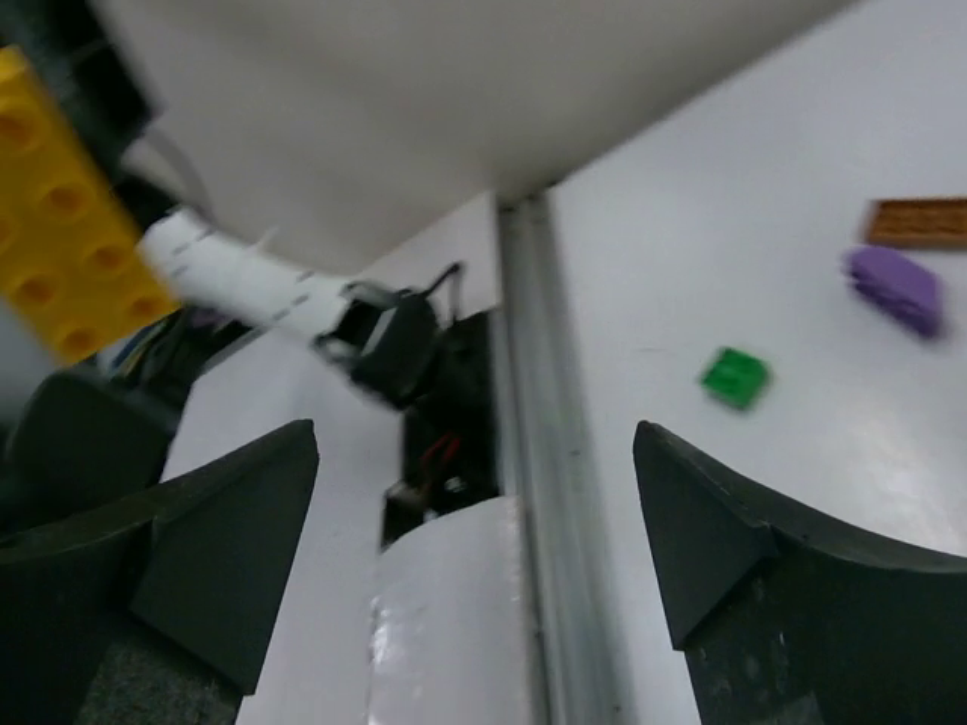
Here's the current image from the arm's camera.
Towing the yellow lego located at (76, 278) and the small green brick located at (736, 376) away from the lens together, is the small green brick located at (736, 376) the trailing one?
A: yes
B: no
B
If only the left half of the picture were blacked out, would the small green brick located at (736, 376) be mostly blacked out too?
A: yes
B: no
B
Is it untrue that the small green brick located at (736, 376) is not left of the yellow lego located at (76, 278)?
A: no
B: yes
A
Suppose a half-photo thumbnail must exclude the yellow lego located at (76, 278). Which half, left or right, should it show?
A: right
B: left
A
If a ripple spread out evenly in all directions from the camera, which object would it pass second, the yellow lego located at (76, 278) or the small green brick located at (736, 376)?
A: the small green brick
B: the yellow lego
A
